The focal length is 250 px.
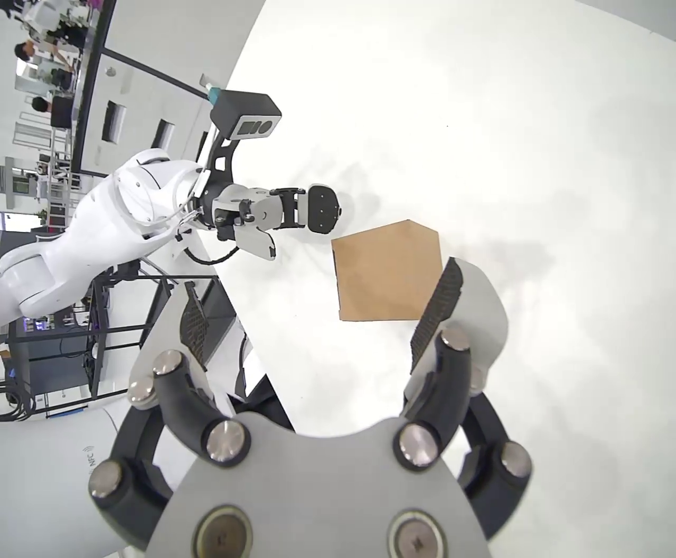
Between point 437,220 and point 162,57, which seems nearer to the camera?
point 437,220

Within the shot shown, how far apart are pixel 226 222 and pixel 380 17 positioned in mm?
331

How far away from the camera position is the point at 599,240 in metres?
0.186

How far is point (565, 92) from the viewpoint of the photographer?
0.196 meters

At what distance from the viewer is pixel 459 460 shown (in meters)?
0.247

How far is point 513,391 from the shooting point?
8.75 inches

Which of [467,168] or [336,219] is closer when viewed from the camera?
[467,168]

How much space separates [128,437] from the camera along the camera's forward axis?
2.63 inches

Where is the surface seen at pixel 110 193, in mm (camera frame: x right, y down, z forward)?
(-279, -92, 310)

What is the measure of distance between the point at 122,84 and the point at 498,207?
88.6cm

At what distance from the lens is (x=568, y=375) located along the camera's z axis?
19.7 cm

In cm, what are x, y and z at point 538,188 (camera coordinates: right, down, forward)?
(18.4, -6.8, 21.2)

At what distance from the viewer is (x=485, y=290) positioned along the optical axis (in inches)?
3.55

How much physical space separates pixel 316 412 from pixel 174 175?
0.378 metres

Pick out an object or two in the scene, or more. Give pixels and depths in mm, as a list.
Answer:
- carton [388, 271]: 217 mm

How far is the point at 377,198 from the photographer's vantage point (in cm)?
31.5

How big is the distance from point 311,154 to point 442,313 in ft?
1.165

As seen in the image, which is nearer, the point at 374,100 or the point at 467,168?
the point at 467,168
